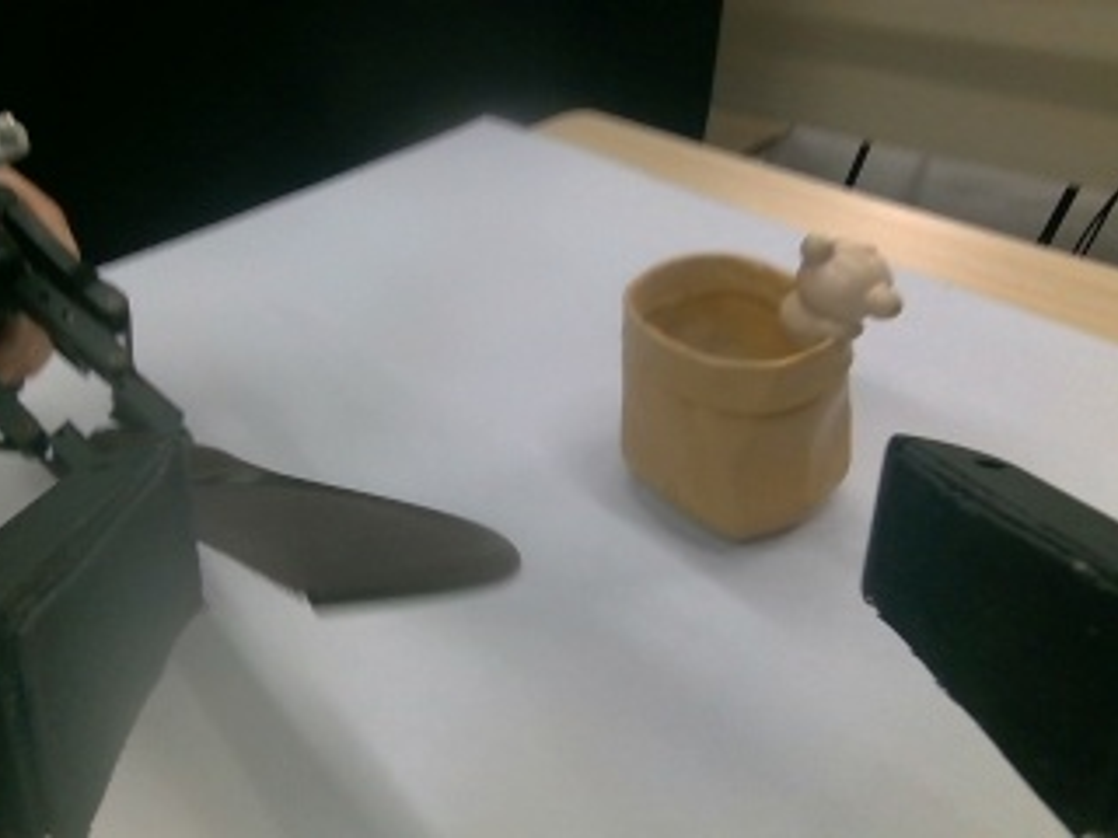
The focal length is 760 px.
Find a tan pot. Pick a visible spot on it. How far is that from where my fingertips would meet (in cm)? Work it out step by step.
Where the fingertips would meet: at (523, 462), depth ~ 11.2 cm
Tan pot: at (735, 431), depth ~ 24.8 cm
Ahead = object depth - fingertip depth = 24.8 - 11.2 = 13.6 cm
Right of the fingertips ~ 8.0 cm
Down from the fingertips ~ -0.2 cm
Distance = sqrt(ahead**2 + right**2 + down**2) = sqrt(13.6**2 + 8.0**2 + (-0.2)**2) = 15.8 cm
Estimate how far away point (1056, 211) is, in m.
1.473
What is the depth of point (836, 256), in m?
0.232
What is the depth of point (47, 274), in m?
0.269
